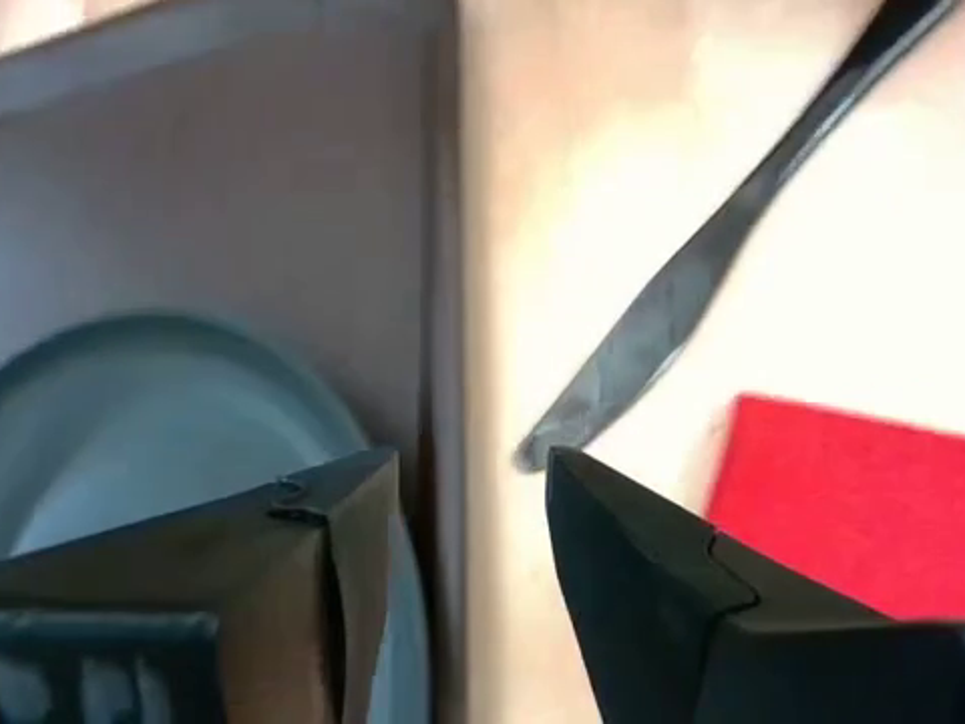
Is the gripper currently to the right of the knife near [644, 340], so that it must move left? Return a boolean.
False
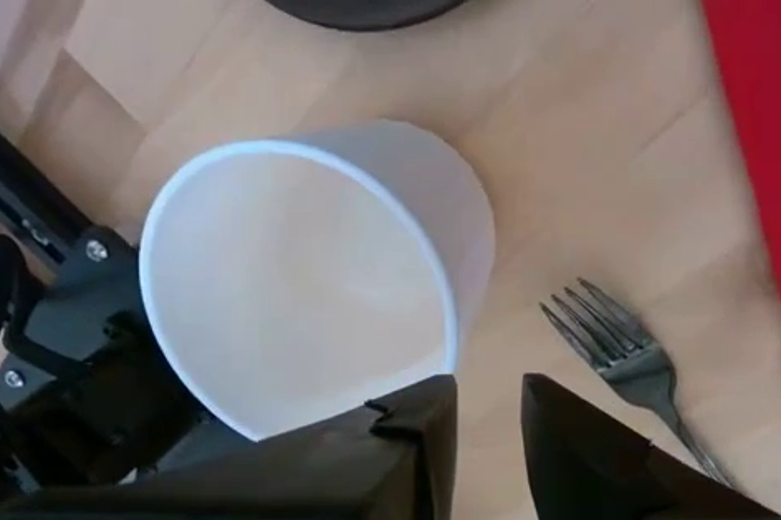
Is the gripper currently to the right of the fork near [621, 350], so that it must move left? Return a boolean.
False
